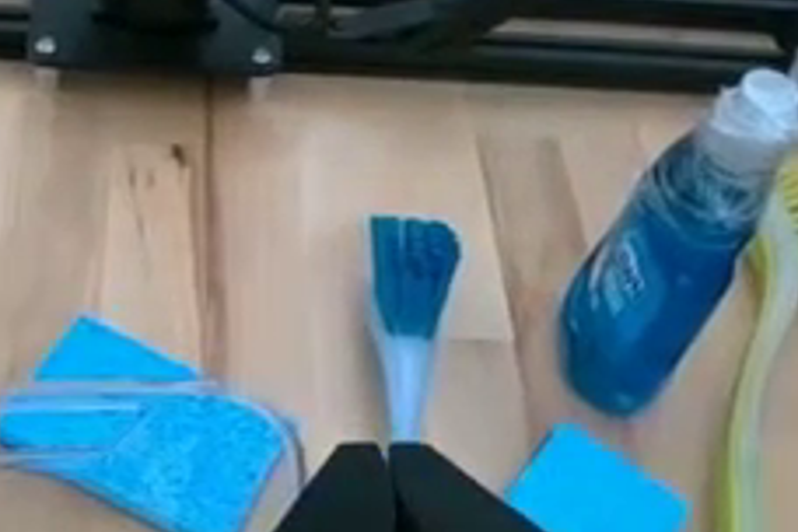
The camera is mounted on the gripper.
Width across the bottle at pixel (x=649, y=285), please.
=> 5.1 cm.
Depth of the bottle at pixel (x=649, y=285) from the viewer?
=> 44.0 cm.
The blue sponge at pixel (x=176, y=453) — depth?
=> 44.4 cm.
